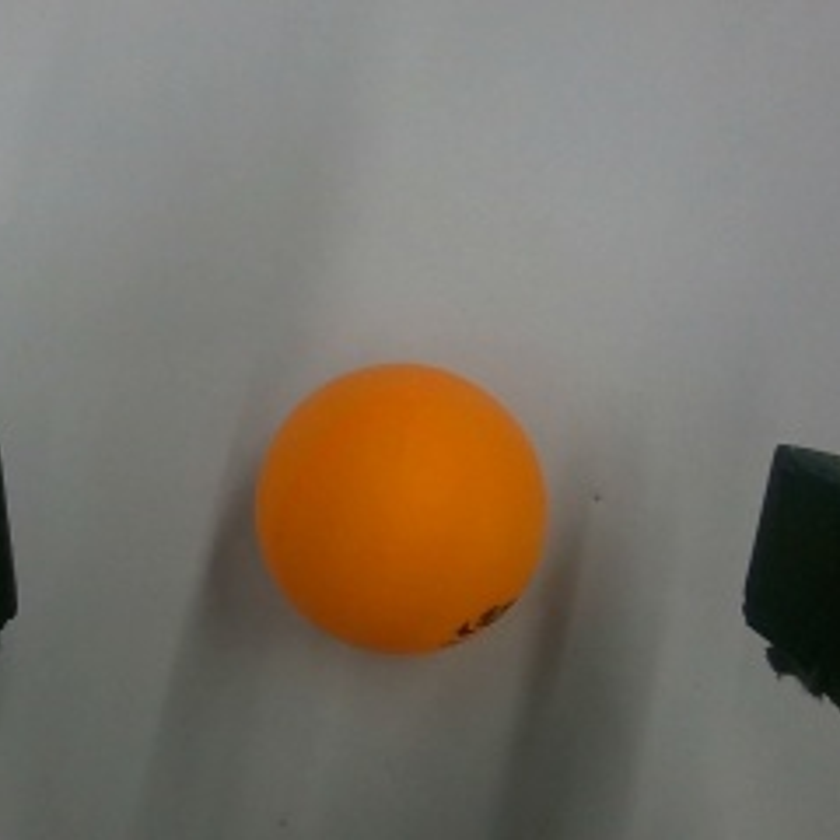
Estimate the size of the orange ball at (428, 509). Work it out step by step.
Actual span ≈ 3.9 cm
Endpoints: (257, 509), (547, 509)
Span in pixels = 547 - 257 = 290 px
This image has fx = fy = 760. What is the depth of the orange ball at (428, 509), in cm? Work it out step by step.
Distance from the camera = focal length × actual span / span in pixels = 760 × 3.9 / 290 = 10.2 cm
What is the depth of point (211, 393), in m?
0.139
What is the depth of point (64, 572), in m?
0.138
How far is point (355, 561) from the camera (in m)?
0.097
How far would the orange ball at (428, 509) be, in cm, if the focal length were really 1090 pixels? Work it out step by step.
Distance from the camera = focal length × actual span / span in pixels = 1090 × 3.9 / 290 = 14.7 cm
